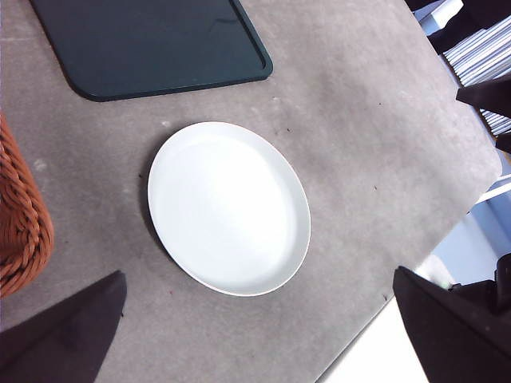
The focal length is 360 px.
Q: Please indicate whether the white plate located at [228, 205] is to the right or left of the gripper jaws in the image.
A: left
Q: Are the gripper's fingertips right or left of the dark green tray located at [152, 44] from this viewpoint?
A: right
